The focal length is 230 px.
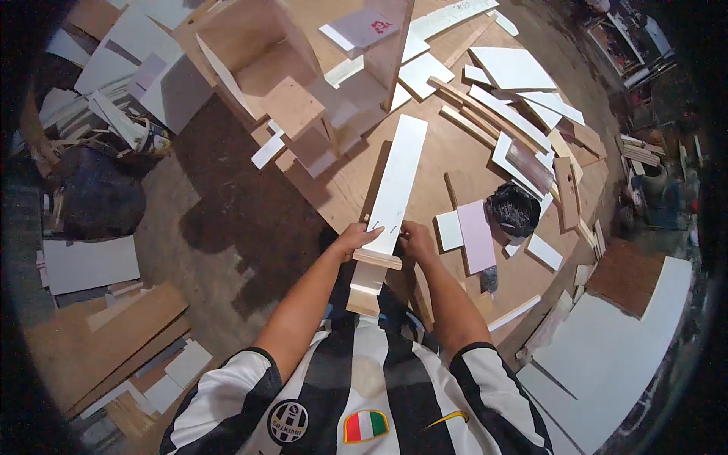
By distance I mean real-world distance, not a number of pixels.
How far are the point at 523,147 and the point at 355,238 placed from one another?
671 mm

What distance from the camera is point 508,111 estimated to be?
0.654 meters

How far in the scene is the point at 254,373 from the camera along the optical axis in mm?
237

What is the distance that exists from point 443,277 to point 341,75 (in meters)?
0.668

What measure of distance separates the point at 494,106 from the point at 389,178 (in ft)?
1.631

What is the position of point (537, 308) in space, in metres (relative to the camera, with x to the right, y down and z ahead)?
(1.469, 0.740, 1.418)

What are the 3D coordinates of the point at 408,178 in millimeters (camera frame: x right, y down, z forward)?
(124, -107, 604)

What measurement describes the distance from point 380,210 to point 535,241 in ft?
1.903

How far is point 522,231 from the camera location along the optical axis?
656 mm

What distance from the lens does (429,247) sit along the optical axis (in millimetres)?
576

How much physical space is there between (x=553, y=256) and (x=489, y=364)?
0.656 meters

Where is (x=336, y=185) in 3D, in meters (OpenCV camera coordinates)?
(-0.079, -0.103, 0.716)

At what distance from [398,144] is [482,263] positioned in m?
0.458

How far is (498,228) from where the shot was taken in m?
0.669

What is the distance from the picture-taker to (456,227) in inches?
26.69

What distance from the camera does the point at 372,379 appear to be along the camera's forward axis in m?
0.307

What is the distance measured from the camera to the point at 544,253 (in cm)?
65.3

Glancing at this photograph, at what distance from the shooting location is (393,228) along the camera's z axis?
0.599 m
